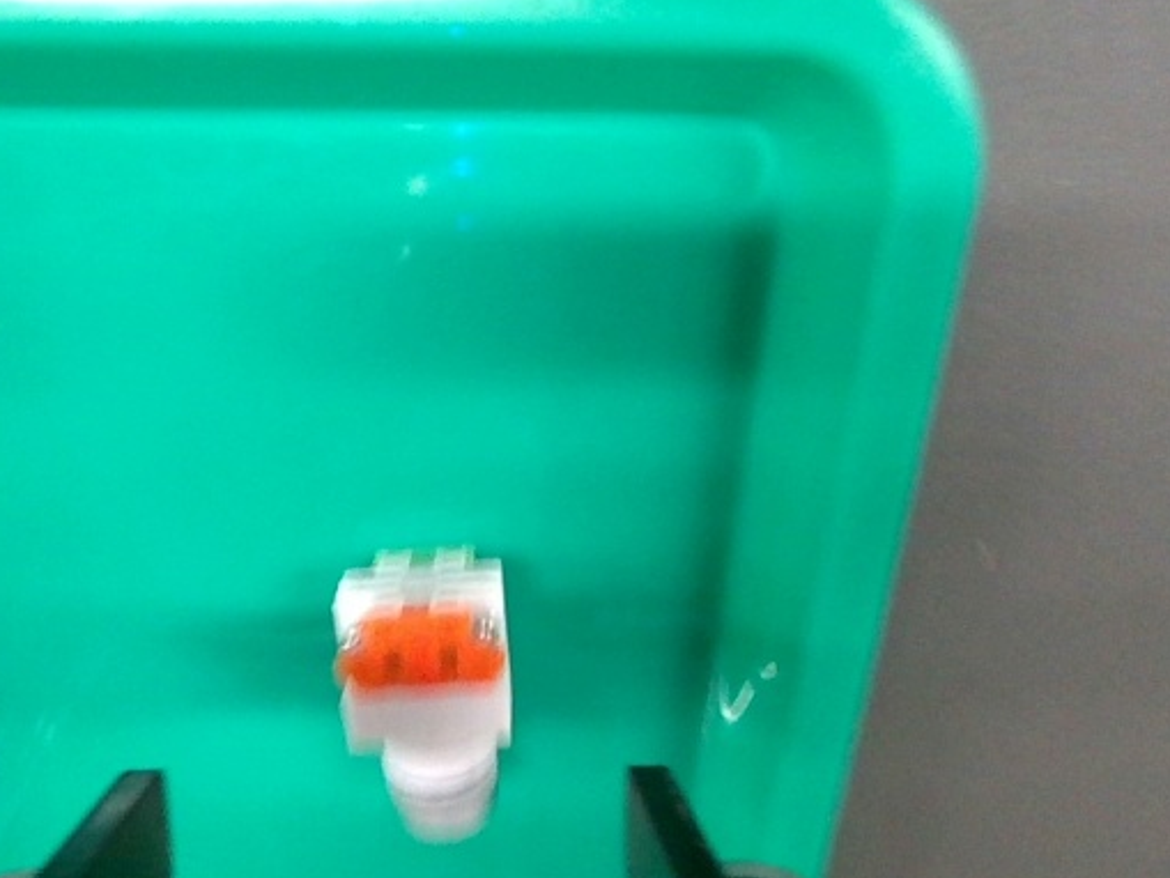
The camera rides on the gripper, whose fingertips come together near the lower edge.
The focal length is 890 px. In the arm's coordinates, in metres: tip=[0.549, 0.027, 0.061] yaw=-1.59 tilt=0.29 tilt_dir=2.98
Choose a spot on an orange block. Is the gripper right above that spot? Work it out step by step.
Orange block: at (426, 674)
Where the gripper would land: (416, 713)
Error right in the image ≈ 0.003 m
Error up in the image ≈ 0.011 m
Image right, in the arm's axes = (cos(yaw), sin(yaw)) = (cos(-1.59), sin(-1.59)) = (-0.019, -1.000)
Image up, in the arm's axes = (-sin(yaw), cos(yaw)) = (1.000, -0.019)
Move = error right × image right + error up × image up = 0.003 × (-0.019, -1.000) + 0.011 × (1.000, -0.019) = (0.011, -0.003) m
New position = tip + move = (0.549, 0.027) + (0.011, -0.003) = (0.560, 0.024) m
Distance to move = √(0.011² + (-0.003)²) = 0.011 m
Lined up (within 0.02 m)? 0.011 < 0.02, so yes
